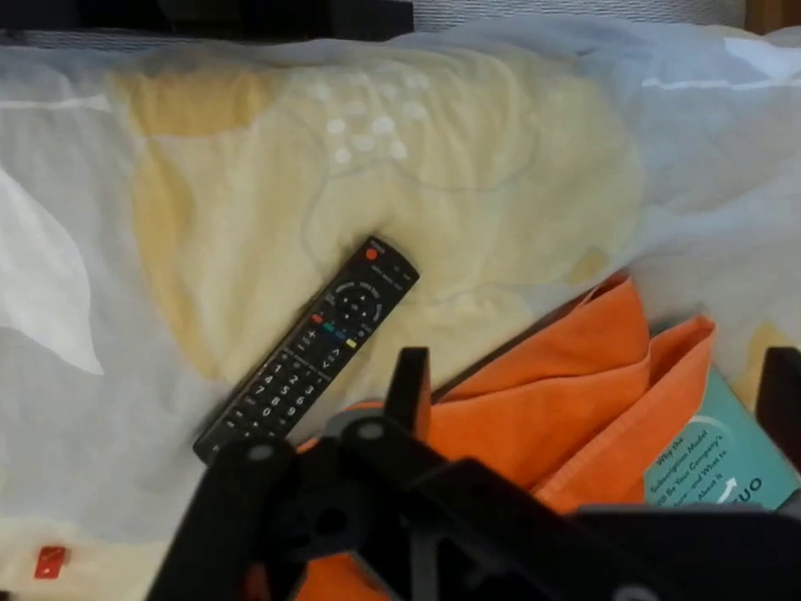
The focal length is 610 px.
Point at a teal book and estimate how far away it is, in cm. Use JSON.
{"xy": [721, 464], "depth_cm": 57.4}
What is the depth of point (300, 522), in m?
0.111
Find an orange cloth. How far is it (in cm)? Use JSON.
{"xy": [568, 414], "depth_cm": 49.7}
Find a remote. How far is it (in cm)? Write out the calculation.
Position in the image: (275, 395)
Edges: (281, 341), (330, 382)
Span in the image = sqrt((330 - 281)**2 + (382 - 341)**2) = 64 px
Actual span ~ 4.7 cm
Distance from the camera = focal length * actual span / span in the image = 610 * 4.7 / 64 = 44.8 cm
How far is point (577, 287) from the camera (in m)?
0.512
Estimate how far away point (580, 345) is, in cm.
50.2
